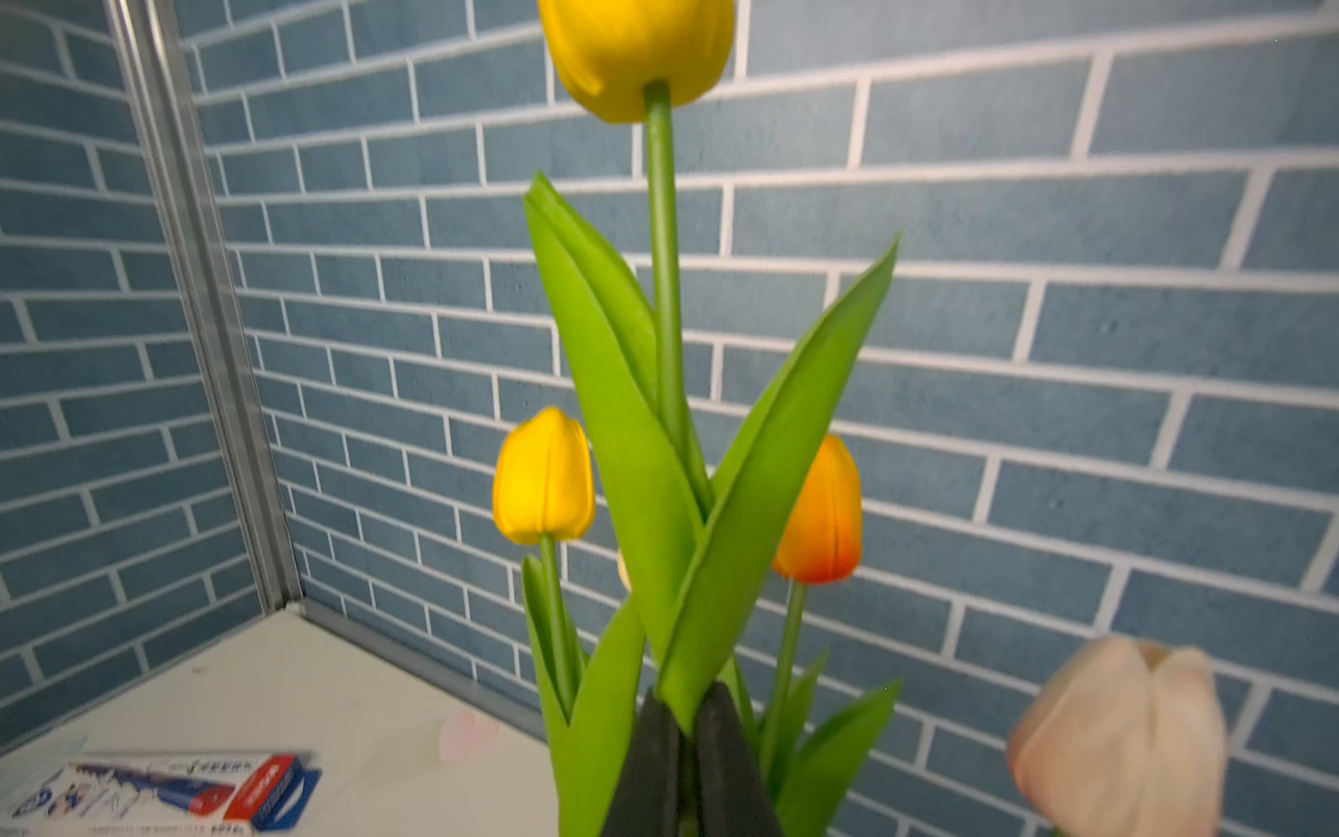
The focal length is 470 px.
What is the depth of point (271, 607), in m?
0.579
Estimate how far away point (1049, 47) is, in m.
0.197
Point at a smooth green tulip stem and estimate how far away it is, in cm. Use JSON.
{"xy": [671, 405], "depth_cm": 8.2}
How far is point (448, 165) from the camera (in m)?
0.344
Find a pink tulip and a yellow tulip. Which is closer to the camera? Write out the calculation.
Pink tulip: pixel (1118, 742), depth ≈ 9.6 cm
Yellow tulip: pixel (541, 483), depth ≈ 14.6 cm
Comparison: 9.6 < 14.6
Answer: pink tulip
